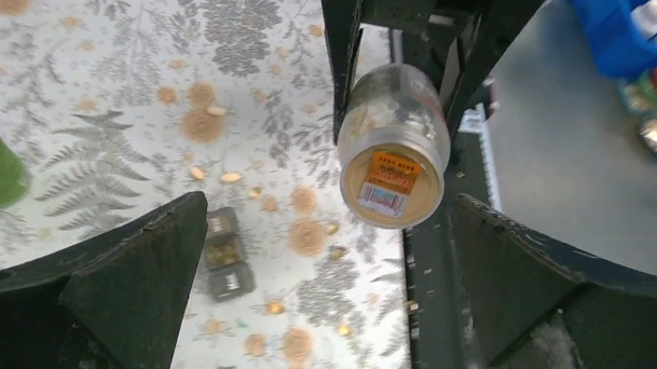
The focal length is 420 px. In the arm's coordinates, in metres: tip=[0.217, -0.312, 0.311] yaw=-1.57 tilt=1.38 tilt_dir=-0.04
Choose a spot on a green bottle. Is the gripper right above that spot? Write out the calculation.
Green bottle: at (8, 178)
Where the gripper would land: (254, 317)
Offset right in the image ≈ -0.227 m
Offset up in the image ≈ 0.095 m
Image right, in the arm's axes = (cos(yaw), sin(yaw)) = (cos(-1.57), sin(-1.57)) = (0.001, -1.000)
Image up, in the arm's axes = (-sin(yaw), cos(yaw)) = (1.000, 0.001)
Move = offset right · image right + offset up · image up = -0.227 · (0.001, -1.000) + 0.095 · (1.000, 0.001) = (0.095, 0.227) m
New position = tip + move = (0.217, -0.312) + (0.095, 0.227) = (0.312, -0.085) m
Length of the move = √(0.095² + 0.227²) = 0.246 m
Lined up (within 0.02 m)? 0.246 ≥ 0.02, so no
